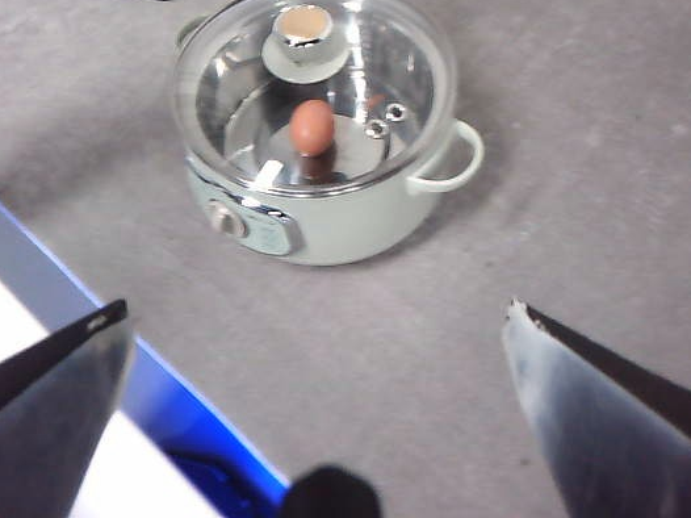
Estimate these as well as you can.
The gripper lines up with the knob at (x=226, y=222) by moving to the left.
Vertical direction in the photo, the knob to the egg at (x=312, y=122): up.
